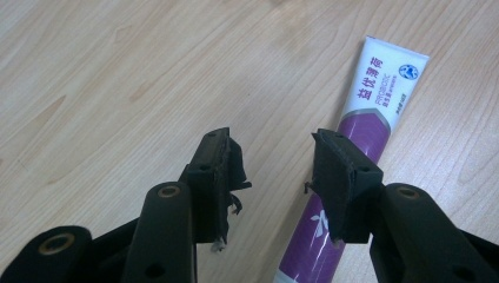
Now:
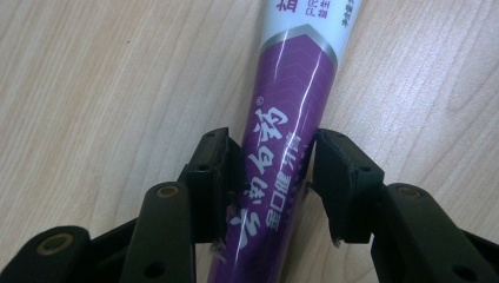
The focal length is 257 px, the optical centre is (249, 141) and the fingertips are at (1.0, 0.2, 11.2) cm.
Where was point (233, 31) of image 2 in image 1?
[317, 107]
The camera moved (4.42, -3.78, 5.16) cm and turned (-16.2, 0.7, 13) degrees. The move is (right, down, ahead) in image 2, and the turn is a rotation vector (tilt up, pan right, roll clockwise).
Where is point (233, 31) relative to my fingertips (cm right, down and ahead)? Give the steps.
Same point in image 1: (317, 107)
Lens distortion: small
Corrected for the turn = (317, 107) rotated by (16.2, -0.7, -13) degrees = (301, 13)
Parallax in x = 301 - 233 = 68 px
Pixels from centre = 301 - 249 = 52 px
Depth = (focal length * move right - pixels from centre * move ahead) / parallax = (257 * 4.42 - 52 * 5.16) / 68 = (1135.94 - 268.32) / 68 = 867.62 / 68 = 12.8 cm
Right of the camera = (x - centre x) * depth / focal length = (233 - 249) * 12.8 / 257 = -0.8 cm
Down from the camera = (y - centre y) * depth / focal length = (31 - 141) * 12.8 / 257 = -5.5 cm
From the fingertips = (right, down, depth) - fingertips = (-0.8, -5.5, 12.8) - (1.0, 0.2, 11.2) = (-1.8, -5.7, 1.6) cm
Would the fingertips close on that exact spot? no
